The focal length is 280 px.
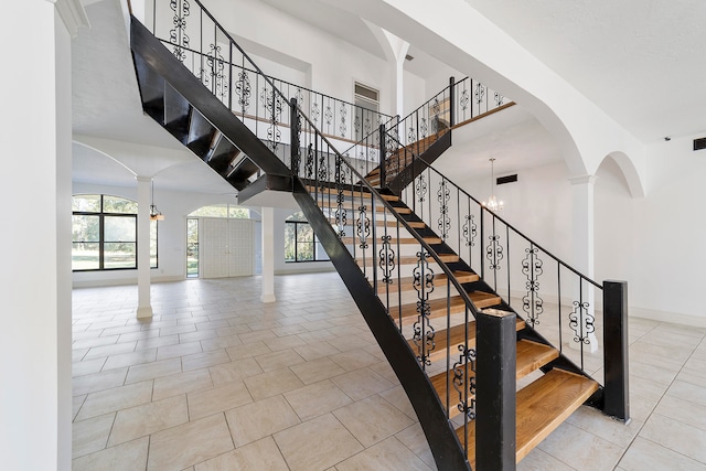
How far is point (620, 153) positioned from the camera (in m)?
4.09

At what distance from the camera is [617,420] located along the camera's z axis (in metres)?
2.10

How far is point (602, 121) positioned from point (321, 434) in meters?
4.67

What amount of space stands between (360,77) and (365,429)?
26.0 feet

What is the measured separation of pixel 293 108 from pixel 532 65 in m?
2.49

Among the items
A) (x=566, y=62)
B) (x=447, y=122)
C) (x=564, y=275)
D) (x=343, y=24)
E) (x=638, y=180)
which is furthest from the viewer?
(x=447, y=122)

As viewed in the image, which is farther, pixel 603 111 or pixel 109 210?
pixel 109 210

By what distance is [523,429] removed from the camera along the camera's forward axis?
5.52ft

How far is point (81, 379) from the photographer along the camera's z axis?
2.71 m

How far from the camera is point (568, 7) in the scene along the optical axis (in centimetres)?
192

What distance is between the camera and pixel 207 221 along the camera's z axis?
390 inches

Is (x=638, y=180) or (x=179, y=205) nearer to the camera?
(x=638, y=180)

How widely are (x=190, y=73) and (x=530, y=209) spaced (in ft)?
21.1

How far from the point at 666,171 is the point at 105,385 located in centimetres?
789

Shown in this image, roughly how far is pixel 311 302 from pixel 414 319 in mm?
4251

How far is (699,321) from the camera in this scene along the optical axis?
4.24 metres

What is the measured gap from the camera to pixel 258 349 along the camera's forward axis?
11.4 feet

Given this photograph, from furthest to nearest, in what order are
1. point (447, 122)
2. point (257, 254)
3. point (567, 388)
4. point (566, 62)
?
point (257, 254), point (447, 122), point (566, 62), point (567, 388)

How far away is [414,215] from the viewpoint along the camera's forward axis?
386 cm

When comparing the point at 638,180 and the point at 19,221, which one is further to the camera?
the point at 638,180

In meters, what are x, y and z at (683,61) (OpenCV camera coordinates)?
(2.91, -1.53, 2.47)

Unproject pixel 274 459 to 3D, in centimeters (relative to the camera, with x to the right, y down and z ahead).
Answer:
(-49, 139, 175)

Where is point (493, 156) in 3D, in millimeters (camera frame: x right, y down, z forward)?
(2567, -1449, 5133)
